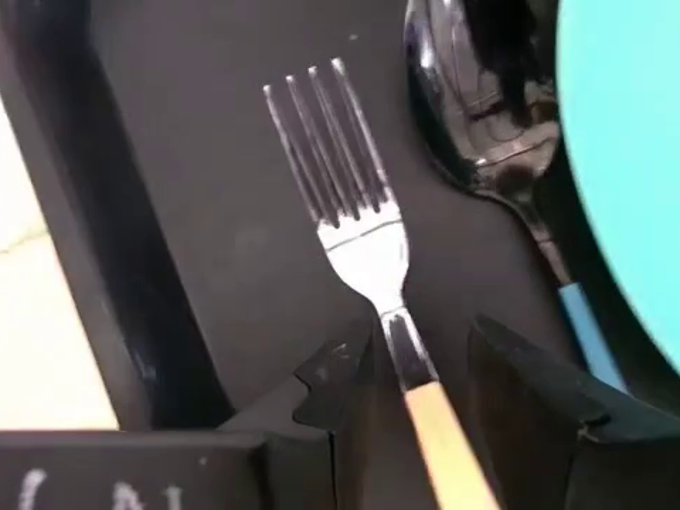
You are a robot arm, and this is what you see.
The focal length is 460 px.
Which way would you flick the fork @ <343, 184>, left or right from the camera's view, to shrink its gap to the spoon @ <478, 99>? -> Right.
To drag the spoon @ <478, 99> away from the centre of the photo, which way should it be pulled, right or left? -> Right.
